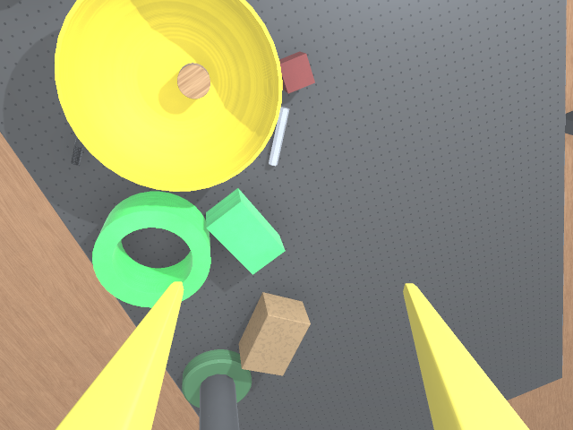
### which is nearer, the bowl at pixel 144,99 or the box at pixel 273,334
bowl

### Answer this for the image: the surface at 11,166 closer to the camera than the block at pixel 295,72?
no

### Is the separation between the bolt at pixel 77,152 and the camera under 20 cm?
no

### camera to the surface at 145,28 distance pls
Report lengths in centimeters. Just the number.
34.5

